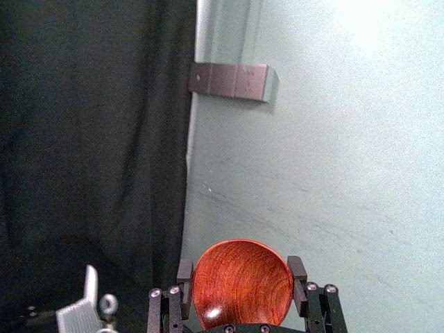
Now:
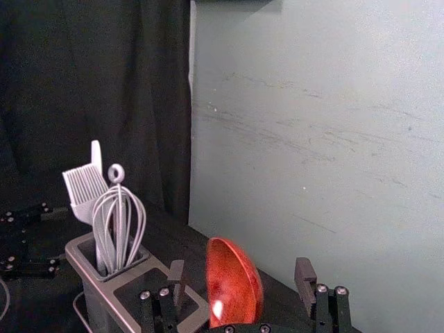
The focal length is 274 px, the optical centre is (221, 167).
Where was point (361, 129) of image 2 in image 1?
[346, 226]
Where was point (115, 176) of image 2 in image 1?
[107, 306]
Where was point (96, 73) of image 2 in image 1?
[99, 152]
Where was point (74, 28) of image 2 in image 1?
[85, 114]
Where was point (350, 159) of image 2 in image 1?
[337, 254]
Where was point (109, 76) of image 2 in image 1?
[111, 155]
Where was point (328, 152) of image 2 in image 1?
[316, 243]
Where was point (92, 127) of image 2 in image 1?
[89, 201]
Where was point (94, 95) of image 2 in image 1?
[95, 172]
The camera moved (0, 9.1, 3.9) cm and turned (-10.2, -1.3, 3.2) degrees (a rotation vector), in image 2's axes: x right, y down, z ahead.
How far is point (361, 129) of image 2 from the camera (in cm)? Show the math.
Same point in image 1: (346, 226)
Lens distortion: small
Without the rotation = (346, 226) rotated by (10.2, 1.3, -3.2) degrees = (353, 170)
Parallax in y = 170 - 129 = 41 px
Pixels from centre = 170 - 167 = 3 px
Depth = (focal length * move down - pixels from centre * move ahead) / parallax = (274 * 9.1 - 3 * 3.9) / 41 = (2493.4 - 11.7) / 41 = 2481.7 / 41 = 60.5 cm
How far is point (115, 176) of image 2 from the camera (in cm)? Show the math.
Same point in image 1: (107, 306)
Lens distortion: small
Without the rotation = (107, 306) rotated by (10.2, 1.3, -3.2) degrees = (128, 254)
Parallax in y = 254 - 176 = 78 px
Pixels from centre = 254 - 167 = 87 px
Depth = (focal length * move down - pixels from centre * move ahead) / parallax = (274 * 9.1 - 87 * 3.9) / 78 = (2493.4 - 339.3) / 78 = 2154.1 / 78 = 27.6 cm
